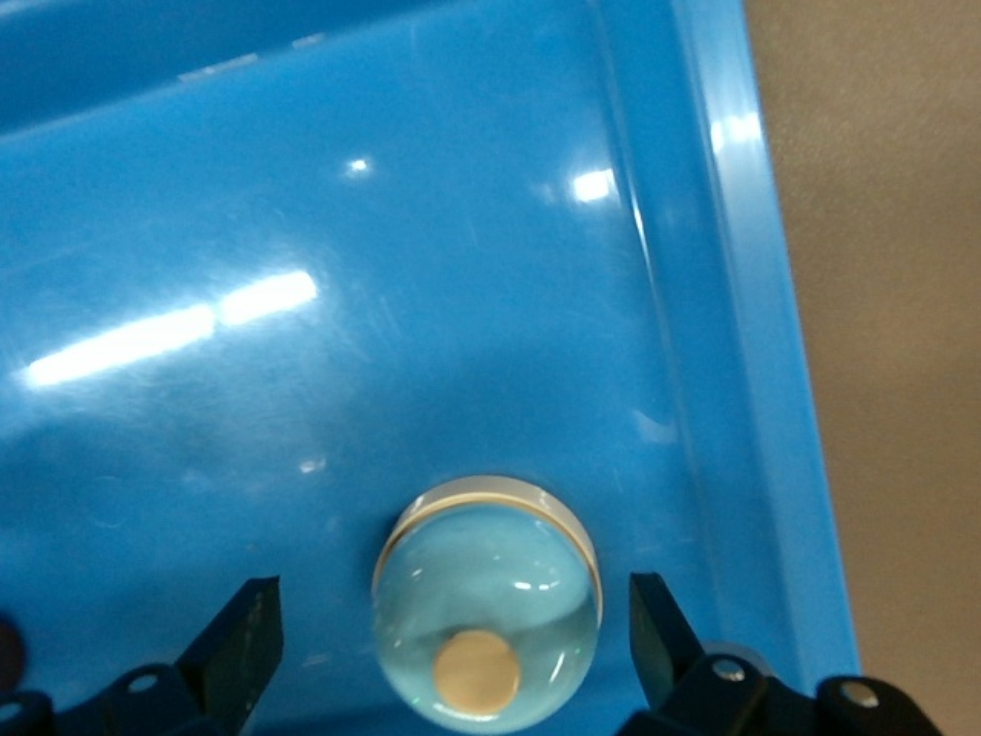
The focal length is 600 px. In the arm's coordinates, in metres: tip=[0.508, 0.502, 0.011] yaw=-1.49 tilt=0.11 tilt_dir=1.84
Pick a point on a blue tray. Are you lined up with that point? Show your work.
Blue tray: pixel (339, 259)
Spot straight below the gripper: (454, 586)
Offset right in the image: about -0.032 m
Offset up in the image: about 0.090 m
Image right, in the arm's axes = (cos(yaw), sin(yaw)) = (cos(-1.49), sin(-1.49)) = (0.081, -0.997)
Image up, in the arm's axes = (-sin(yaw), cos(yaw)) = (0.997, 0.081)
Move = offset right * image right + offset up * image up = -0.032 * (0.081, -0.997) + 0.090 * (0.997, 0.081) = (0.087, 0.039) m
New position = tip + move = (0.508, 0.502) + (0.087, 0.039) = (0.595, 0.541) m
Length of the move = sqrt(0.087^2 + 0.039^2) = 0.095 m
Lined up (within 0.02 m)? 0.095 >= 0.02, so no
